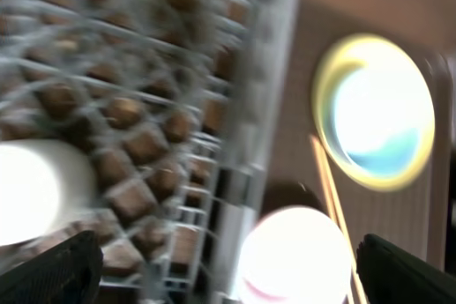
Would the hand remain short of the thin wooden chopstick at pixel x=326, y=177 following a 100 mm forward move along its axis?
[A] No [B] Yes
[B] Yes
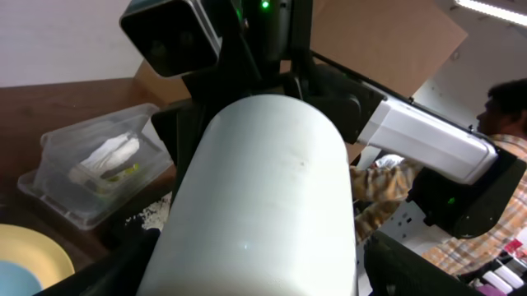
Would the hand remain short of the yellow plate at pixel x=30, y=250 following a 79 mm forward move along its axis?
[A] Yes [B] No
[A] Yes
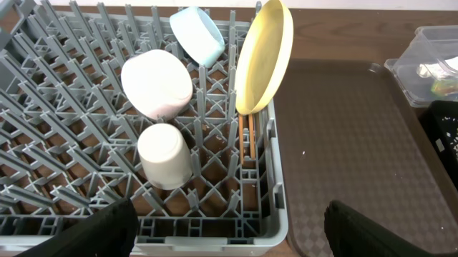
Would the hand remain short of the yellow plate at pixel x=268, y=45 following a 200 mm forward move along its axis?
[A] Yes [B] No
[A] Yes
